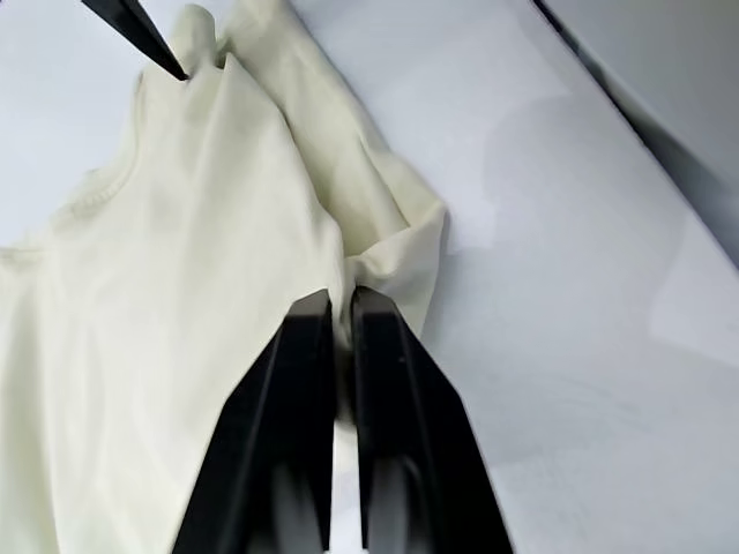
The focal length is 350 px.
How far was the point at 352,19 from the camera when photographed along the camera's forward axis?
156 millimetres

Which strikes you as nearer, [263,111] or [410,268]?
[410,268]

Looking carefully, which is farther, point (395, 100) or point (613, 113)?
point (395, 100)

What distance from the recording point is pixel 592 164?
0.099 metres

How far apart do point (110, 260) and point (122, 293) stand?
0.076 ft

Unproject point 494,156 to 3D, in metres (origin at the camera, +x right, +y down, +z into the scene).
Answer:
(0.041, -0.044, 0.112)

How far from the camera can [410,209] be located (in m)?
0.118

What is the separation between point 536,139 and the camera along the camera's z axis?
0.353ft

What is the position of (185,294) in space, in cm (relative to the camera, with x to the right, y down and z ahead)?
(-8.0, 0.1, 15.3)

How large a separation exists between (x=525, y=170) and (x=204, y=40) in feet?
0.553

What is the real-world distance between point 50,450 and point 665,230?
0.287 m

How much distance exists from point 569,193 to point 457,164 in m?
0.035

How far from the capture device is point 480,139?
0.115m

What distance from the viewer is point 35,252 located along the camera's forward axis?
221 mm

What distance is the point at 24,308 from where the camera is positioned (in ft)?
0.702

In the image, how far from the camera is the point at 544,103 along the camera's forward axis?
0.109 metres

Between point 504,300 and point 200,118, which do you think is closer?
point 504,300
